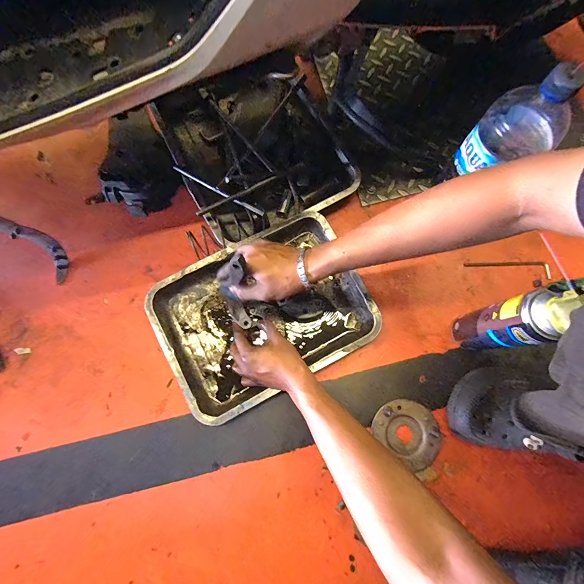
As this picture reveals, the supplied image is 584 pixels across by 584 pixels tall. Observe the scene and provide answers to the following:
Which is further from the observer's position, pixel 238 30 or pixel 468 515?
pixel 468 515

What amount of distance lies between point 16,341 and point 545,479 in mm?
940

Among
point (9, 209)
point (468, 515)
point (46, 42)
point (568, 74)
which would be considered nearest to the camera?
point (568, 74)

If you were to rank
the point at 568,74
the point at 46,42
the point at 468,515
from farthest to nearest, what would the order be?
the point at 468,515 > the point at 46,42 > the point at 568,74

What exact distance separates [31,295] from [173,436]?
38.6 cm

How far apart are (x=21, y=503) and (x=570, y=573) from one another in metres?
0.84

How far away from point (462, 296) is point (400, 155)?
0.29 m

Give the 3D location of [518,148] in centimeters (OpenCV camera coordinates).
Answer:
(31.1, -19.7, 43.4)

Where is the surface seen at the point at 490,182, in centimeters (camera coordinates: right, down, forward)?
(19.1, -10.5, 30.4)

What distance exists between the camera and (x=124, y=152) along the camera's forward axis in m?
0.61

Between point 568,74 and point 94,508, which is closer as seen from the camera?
point 568,74

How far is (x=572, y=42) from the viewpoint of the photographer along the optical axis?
0.69 m

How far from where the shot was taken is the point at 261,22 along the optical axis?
1.036 feet

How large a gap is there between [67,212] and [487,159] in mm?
735

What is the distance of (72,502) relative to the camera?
534mm

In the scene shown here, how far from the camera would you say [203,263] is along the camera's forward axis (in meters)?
0.55

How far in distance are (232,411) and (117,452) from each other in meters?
0.22

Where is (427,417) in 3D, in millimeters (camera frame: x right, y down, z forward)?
(224, 207, 520)

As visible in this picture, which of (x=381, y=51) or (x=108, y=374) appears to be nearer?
(x=108, y=374)

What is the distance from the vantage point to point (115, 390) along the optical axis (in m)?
0.56

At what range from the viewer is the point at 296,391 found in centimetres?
44.5

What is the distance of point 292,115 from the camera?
2.054ft

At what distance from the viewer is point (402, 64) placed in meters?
0.66
